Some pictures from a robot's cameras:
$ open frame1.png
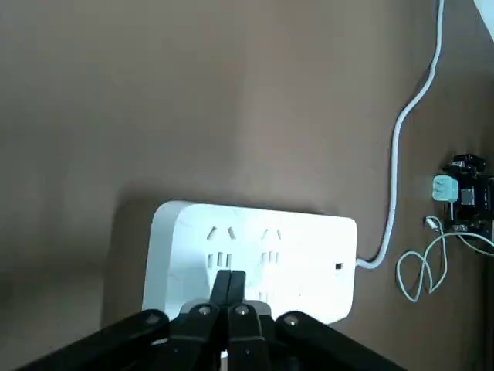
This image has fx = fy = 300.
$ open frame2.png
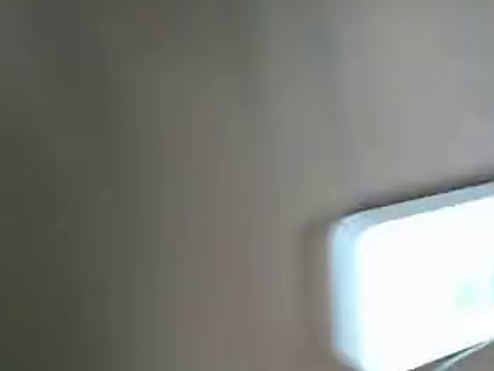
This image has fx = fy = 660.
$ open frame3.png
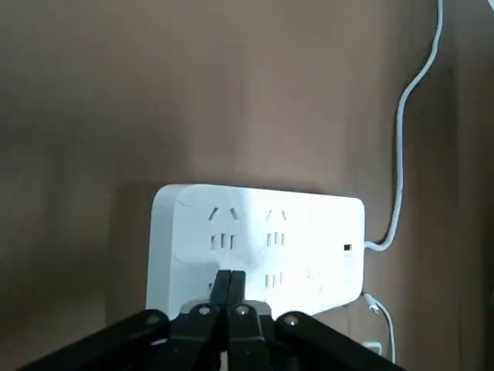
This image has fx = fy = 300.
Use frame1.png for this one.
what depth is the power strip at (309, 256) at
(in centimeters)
Approximately 21.7 cm.
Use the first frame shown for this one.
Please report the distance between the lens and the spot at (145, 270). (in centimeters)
Estimated at 16.7 cm.
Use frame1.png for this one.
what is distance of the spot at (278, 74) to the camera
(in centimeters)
24.0 cm.
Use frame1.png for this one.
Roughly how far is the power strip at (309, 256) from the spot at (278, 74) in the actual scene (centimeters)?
Estimated: 14.5 cm.
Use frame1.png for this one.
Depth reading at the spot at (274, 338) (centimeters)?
I'd say 10.1 cm.
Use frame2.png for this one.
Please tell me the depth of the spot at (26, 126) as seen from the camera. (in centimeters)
27.9 cm or so.
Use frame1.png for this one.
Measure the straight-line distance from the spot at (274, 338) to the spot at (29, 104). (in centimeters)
It's about 14.0 cm.
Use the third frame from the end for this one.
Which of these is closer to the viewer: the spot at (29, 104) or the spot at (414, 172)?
That's the spot at (29, 104).
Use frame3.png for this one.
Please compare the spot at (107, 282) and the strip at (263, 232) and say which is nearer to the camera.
The spot at (107, 282) is in front.
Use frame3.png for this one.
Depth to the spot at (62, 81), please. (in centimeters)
Roughly 13.6 cm.
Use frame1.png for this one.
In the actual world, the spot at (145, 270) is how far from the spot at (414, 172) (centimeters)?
That's roughly 41.7 cm.
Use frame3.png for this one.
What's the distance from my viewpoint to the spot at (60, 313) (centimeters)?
Close to 13.4 cm.
